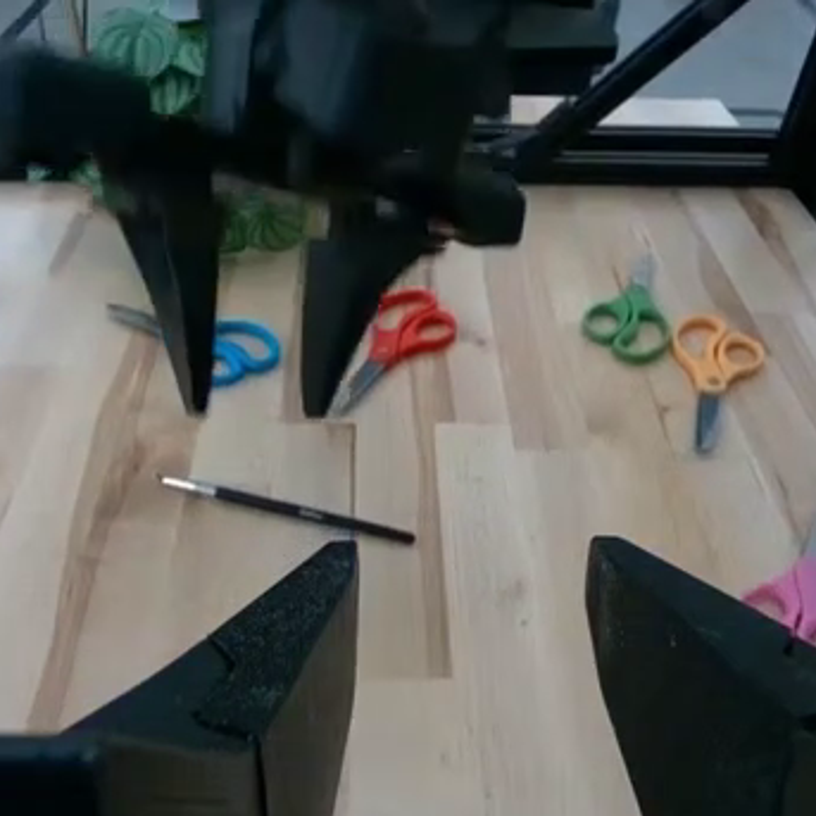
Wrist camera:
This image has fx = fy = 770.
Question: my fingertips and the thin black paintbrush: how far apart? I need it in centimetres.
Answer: 30.0 centimeters

